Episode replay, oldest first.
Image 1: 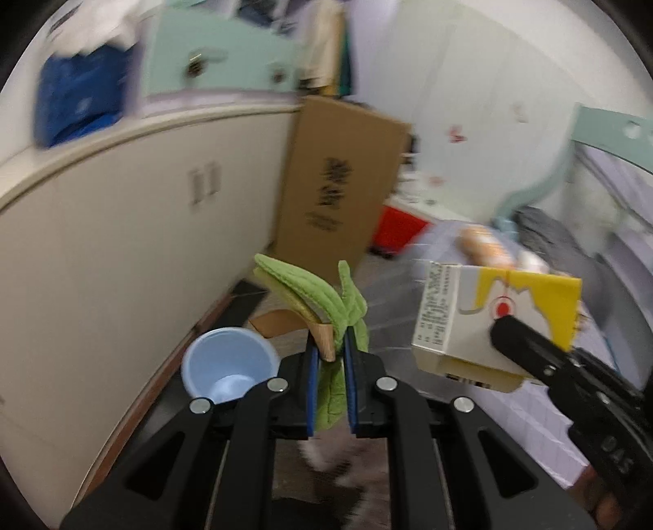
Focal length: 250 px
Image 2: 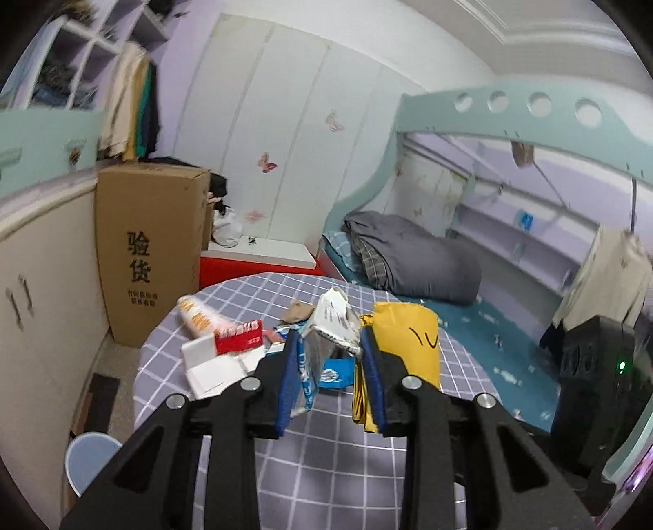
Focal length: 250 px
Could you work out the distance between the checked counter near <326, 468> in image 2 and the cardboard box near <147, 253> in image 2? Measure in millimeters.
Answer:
Straight line: 953 mm.
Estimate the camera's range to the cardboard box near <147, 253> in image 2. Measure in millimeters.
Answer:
783 mm.
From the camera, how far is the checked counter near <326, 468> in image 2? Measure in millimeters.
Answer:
Somewhere near 191 mm.
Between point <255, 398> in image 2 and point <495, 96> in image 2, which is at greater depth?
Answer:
Probably point <495, 96> in image 2.
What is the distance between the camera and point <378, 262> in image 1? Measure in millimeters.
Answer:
1513 mm.
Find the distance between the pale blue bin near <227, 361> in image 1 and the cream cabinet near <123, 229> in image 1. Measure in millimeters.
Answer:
About 511 mm apart.
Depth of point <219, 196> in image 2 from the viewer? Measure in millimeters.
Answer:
That's 1284 mm.
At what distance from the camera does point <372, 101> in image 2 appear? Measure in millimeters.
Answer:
Roughly 1404 mm from the viewpoint.
